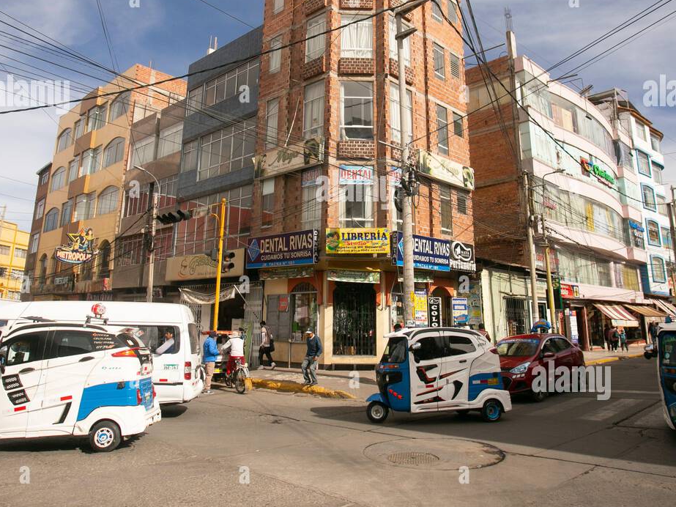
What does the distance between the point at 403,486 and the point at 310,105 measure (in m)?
19.9

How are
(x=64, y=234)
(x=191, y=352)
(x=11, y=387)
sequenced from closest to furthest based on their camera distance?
(x=11, y=387)
(x=191, y=352)
(x=64, y=234)

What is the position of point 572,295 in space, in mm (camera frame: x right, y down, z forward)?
(15256, 2704, 31681)

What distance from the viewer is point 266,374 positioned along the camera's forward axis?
1965cm

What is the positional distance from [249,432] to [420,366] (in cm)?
366

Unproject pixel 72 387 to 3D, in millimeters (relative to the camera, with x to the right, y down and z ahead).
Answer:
(-4019, 2019, 7747)

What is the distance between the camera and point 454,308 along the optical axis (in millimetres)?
19186

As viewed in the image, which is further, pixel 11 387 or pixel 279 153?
pixel 279 153

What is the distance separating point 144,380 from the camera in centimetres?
835

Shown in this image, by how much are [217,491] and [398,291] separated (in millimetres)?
16365

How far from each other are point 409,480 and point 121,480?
3453mm

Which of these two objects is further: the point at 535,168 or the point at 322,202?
the point at 535,168

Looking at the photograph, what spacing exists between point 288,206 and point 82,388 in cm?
1596

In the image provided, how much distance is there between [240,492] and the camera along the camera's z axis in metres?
5.57

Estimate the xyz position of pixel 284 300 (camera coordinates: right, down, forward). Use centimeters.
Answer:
(-237, 205, 2233)

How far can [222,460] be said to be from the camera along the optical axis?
717cm

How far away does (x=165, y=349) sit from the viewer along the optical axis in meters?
11.9

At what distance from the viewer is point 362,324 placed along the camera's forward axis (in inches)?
838

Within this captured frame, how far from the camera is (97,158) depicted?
3988 cm

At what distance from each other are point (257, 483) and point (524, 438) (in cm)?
506

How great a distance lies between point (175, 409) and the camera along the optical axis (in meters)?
12.4

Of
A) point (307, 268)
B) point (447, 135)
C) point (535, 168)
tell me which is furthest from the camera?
point (535, 168)
